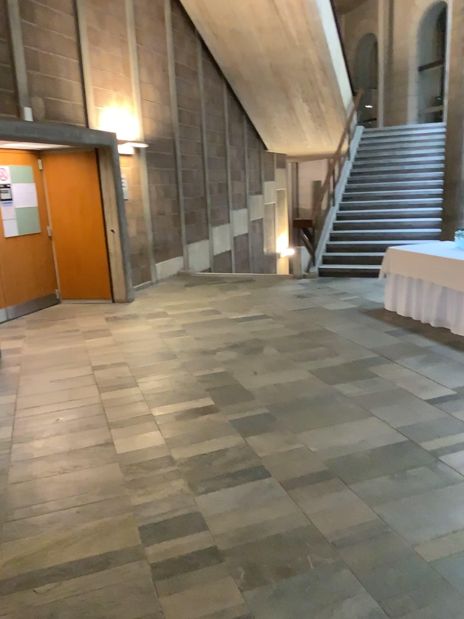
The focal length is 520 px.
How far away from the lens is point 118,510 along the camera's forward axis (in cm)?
254

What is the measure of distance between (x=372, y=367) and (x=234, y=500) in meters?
2.12

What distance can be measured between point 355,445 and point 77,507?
1580 mm

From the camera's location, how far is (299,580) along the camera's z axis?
2.04 meters

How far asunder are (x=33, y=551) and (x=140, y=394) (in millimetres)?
1724

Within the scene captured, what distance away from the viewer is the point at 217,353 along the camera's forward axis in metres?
4.84

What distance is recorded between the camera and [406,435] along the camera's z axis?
3129 mm

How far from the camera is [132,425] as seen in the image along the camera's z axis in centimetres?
343

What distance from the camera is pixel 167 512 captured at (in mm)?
2498

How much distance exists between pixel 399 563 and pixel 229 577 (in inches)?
27.3

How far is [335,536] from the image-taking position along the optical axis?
2.28 m

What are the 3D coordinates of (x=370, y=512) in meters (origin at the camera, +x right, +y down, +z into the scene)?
(0.64, 0.96, 2.43)

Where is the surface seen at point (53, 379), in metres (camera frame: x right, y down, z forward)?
(-1.51, 0.60, 4.32)

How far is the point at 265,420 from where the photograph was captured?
3422 millimetres

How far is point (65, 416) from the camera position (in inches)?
142

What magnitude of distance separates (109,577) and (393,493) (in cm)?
140

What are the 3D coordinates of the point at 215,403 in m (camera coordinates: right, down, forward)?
(-0.13, 0.69, 3.72)
